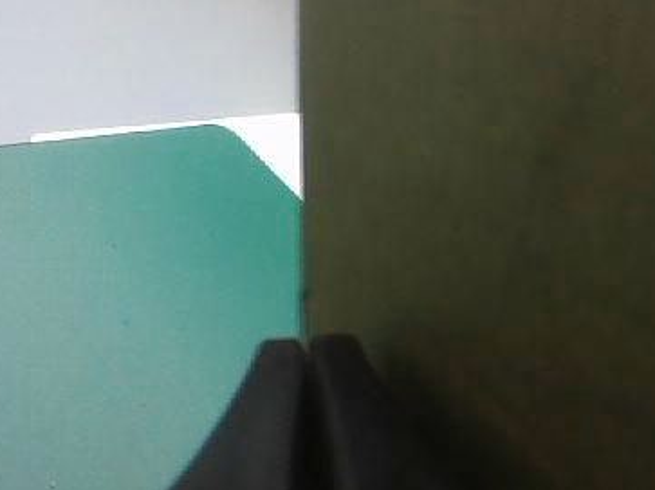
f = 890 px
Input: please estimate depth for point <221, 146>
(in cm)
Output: 97.0 cm, roughly.
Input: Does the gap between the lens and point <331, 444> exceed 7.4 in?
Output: no
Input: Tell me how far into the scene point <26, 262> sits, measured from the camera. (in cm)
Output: The camera is 67.4 cm from point <26, 262>.
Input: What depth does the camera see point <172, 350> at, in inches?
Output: Close to 27.6 in.
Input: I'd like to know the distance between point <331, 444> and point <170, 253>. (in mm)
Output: Roughly 707 mm in a straight line.
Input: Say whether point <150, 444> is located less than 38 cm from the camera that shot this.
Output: no
